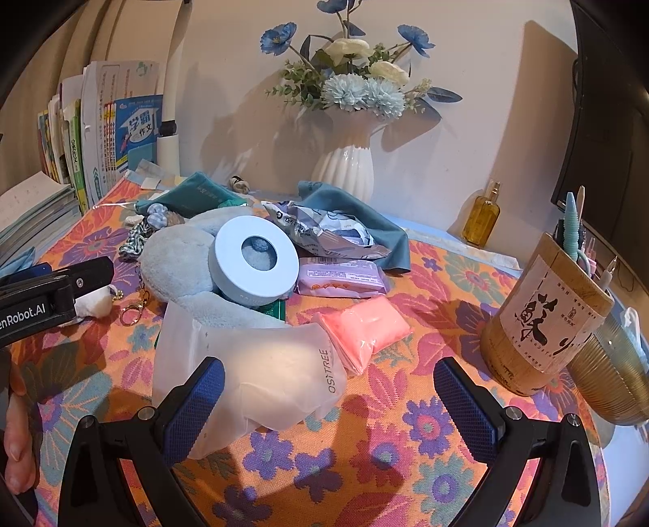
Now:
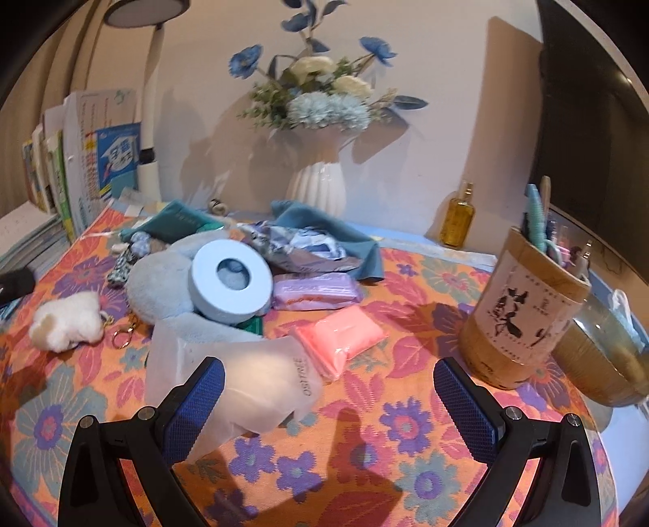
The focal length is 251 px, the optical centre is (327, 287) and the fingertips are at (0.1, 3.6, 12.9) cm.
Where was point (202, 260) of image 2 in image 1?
[224, 237]
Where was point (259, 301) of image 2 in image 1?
[285, 284]
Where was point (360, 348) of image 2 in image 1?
[386, 342]
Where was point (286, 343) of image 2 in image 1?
[311, 332]
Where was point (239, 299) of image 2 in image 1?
[262, 280]
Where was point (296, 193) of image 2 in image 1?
[324, 175]
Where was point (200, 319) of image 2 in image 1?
[219, 300]
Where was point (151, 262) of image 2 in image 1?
[168, 236]
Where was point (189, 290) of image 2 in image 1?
[209, 267]
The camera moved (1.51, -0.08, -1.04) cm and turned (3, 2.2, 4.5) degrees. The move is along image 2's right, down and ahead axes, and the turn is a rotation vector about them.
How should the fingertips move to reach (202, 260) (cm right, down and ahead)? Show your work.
Match in image 1: (224, 237)
Lens distortion: too large to triangulate
Depth ≈ 16.8 cm
Right of the camera ≈ -9.3 cm
Down from the camera ≈ -2.0 cm
From the fingertips = (right, down, depth) − fingertips = (-9.3, -2.0, 16.8) − (0.1, 3.6, 12.9) = (-9.4, -5.6, 3.9) cm
Is that point where the fingertips would close? no
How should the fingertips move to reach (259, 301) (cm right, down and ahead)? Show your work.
Match in image 1: (285, 284)
Lens distortion: too large to triangulate
Depth ≈ 18.6 cm
Right of the camera ≈ -5.2 cm
Down from the camera ≈ 1.1 cm
From the fingertips = (right, down, depth) − fingertips = (-5.2, 1.1, 18.6) − (0.1, 3.6, 12.9) = (-5.3, -2.5, 5.7) cm
Is that point where the fingertips would close? no
